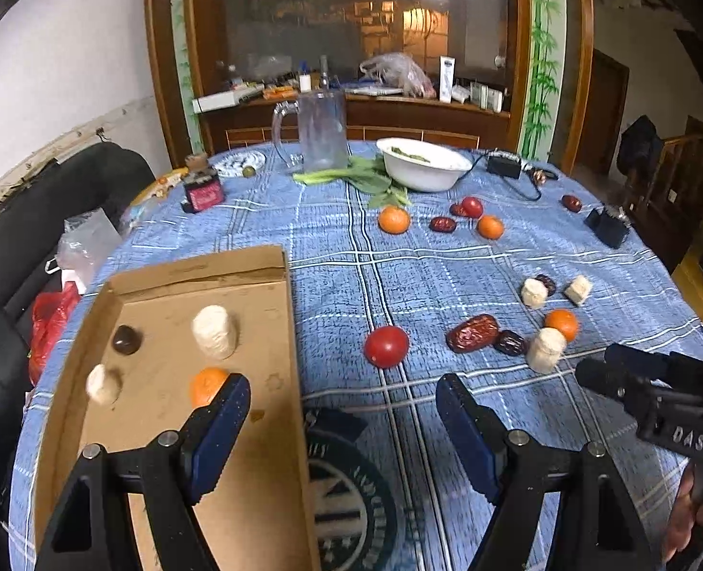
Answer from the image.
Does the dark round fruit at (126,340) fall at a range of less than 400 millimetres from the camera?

Yes

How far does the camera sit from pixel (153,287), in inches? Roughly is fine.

10 inches

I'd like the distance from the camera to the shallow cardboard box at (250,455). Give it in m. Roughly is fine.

0.16 metres

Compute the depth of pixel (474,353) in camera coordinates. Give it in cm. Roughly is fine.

22 centimetres

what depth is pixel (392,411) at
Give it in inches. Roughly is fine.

7 inches

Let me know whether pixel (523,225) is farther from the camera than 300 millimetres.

Yes

